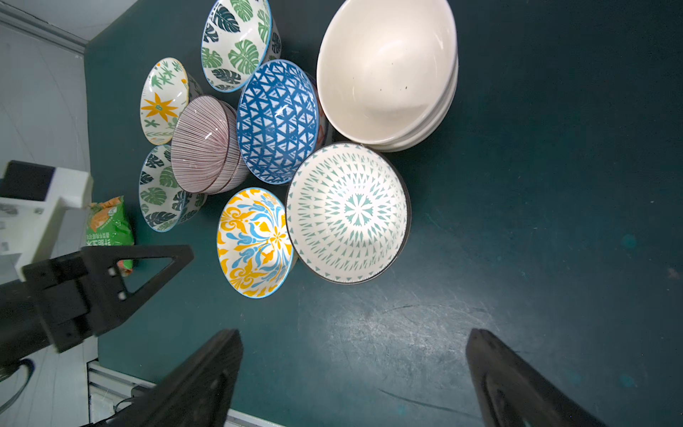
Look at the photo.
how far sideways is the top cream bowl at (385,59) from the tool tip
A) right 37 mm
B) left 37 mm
A)
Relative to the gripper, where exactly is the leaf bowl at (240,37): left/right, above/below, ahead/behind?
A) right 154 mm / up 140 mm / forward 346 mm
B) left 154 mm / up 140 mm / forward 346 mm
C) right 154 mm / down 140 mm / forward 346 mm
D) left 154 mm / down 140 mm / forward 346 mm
B)
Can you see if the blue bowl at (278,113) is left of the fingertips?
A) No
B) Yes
B)
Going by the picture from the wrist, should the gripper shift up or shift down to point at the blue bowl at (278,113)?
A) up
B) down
A)
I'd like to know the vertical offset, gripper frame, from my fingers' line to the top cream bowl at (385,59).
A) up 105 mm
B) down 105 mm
A)
